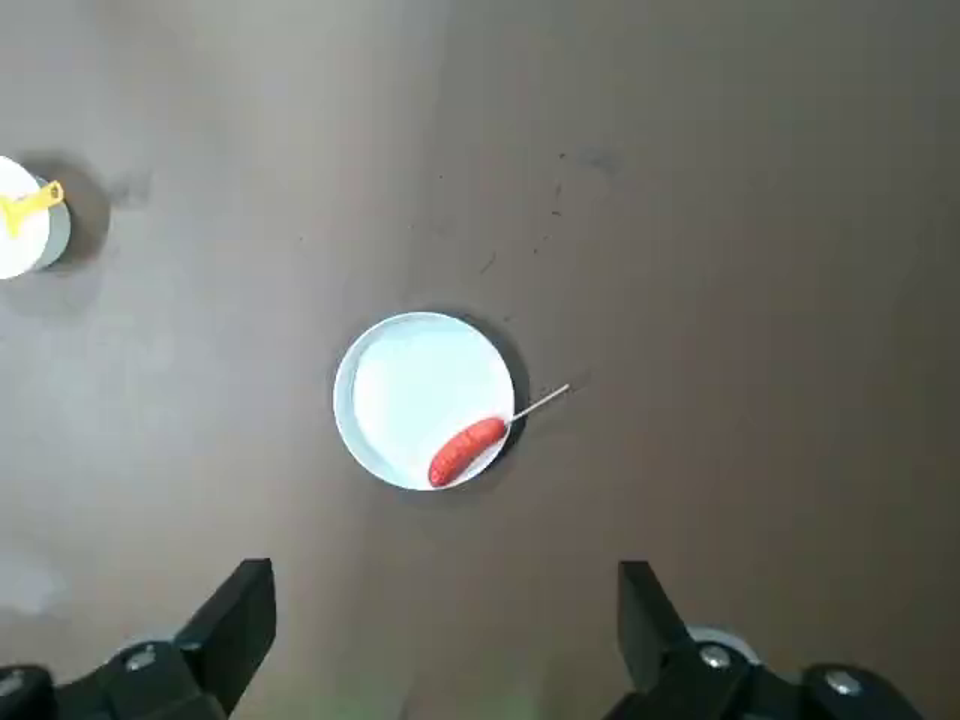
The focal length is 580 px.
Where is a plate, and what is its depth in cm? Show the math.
Position in the image: (422, 375)
Endpoints: (352, 454), (480, 333)
Apparent span = sqrt((480 - 352)**2 + (454 - 333)**2) = 176 px
Actual span ~ 18.0 cm
Depth = focal length * actual span / apparent span = 580 * 18.0 / 176 = 59.3 cm
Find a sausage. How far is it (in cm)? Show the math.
Position in the image: (485, 434)
Endpoints: (429, 478), (498, 418)
Apparent span = sqrt((498 - 429)**2 + (478 - 418)**2) = 91 px
Actual span ~ 9.2 cm
Depth = focal length * actual span / apparent span = 580 * 9.2 / 91 = 58.6 cm
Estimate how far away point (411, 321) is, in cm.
58.3
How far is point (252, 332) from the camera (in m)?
0.60
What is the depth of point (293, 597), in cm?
63.6
